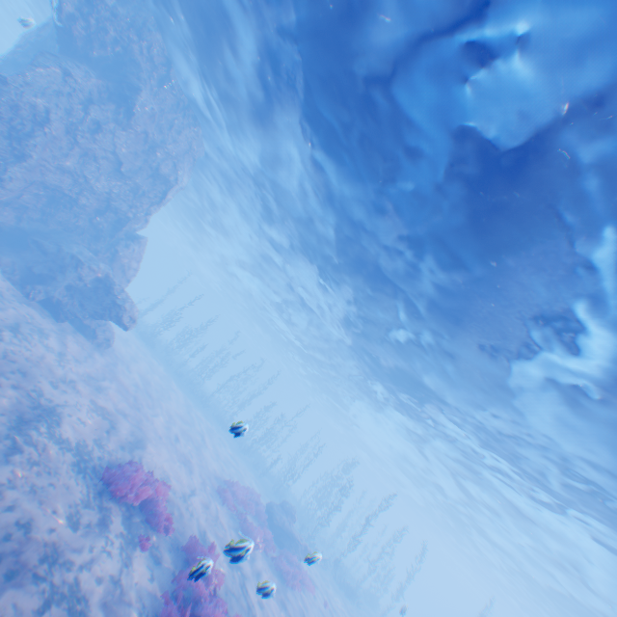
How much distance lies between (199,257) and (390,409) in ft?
135

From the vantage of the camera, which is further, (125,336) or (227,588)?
(125,336)

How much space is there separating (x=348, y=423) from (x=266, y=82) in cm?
4750

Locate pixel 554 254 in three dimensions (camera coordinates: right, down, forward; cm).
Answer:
(664, -144, 831)

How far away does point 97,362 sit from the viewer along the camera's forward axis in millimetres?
15211

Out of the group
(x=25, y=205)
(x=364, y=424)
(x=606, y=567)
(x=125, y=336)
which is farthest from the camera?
(x=364, y=424)

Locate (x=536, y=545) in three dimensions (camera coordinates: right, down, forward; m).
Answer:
(17.04, 17.69, 23.06)

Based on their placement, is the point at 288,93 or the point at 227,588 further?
the point at 288,93

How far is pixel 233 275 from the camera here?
136ft

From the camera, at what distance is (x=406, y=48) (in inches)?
305

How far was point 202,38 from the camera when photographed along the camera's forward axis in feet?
44.3

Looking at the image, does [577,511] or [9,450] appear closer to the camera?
[9,450]

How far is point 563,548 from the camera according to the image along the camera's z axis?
19.9m

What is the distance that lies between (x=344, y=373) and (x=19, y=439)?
27151mm

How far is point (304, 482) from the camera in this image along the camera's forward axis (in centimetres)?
7706

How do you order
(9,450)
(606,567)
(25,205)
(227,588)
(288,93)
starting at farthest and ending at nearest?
1. (606,567)
2. (25,205)
3. (288,93)
4. (227,588)
5. (9,450)

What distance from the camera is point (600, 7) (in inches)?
203

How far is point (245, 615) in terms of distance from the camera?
9695 millimetres

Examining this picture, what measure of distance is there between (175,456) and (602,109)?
18497 millimetres

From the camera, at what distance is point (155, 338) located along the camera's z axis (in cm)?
3631

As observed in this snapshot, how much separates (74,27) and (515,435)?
93.8ft

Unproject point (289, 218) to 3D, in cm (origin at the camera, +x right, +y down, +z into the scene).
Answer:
(-113, -541, 1850)

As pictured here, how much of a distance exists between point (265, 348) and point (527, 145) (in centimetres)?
6230
